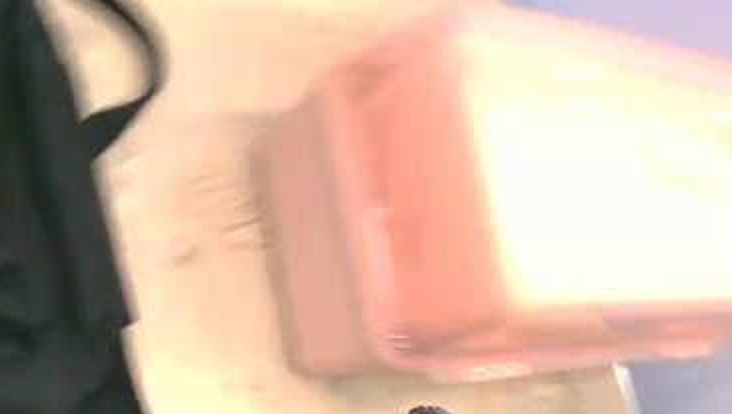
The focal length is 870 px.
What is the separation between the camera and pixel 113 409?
0.42 meters

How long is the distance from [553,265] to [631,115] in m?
0.15

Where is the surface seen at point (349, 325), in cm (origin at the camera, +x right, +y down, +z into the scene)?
(-1.3, 7.7, 56.5)

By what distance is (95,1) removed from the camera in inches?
23.72

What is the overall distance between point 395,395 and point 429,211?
0.664 ft

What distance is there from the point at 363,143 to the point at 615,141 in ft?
0.53

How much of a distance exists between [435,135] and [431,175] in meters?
0.02

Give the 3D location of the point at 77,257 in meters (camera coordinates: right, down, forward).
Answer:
(-0.146, 0.025, 0.420)

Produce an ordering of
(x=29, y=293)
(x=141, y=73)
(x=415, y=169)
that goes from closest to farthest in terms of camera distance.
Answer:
(x=29, y=293) → (x=415, y=169) → (x=141, y=73)

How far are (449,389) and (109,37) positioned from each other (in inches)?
15.04

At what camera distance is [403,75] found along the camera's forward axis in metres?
0.55

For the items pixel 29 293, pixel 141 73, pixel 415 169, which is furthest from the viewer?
pixel 141 73

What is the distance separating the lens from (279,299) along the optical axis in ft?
2.05

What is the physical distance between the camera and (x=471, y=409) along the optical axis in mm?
721

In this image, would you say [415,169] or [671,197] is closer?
[415,169]

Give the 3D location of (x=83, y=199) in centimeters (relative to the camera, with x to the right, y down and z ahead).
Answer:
(-14.8, -0.5, 43.6)

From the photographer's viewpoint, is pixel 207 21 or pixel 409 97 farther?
pixel 207 21

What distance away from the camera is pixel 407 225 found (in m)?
0.54

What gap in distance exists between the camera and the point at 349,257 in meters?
0.56

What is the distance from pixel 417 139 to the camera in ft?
1.75

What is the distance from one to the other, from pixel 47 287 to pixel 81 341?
1.26 inches

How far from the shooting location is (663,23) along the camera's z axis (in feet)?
3.03

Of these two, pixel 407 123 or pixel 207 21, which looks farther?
pixel 207 21
